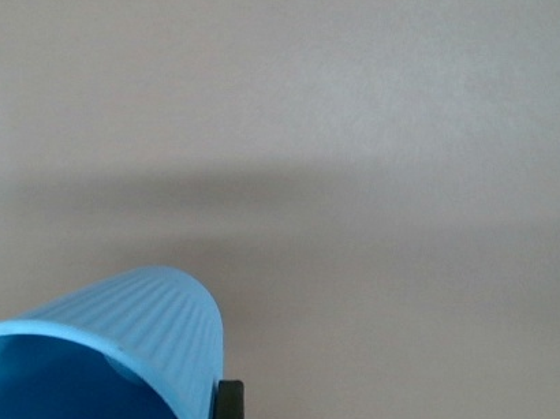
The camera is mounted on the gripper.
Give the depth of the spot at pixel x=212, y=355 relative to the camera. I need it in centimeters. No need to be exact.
The spot at pixel x=212, y=355 sits about 17 cm away.
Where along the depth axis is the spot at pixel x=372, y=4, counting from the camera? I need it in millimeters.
366 mm.
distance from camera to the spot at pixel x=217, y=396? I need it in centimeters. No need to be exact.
Looks like 15 cm.
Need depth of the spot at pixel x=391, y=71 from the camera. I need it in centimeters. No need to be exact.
Approximately 37 cm.
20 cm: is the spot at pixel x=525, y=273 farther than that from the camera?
Yep.
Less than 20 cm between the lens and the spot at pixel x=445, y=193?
Nope.
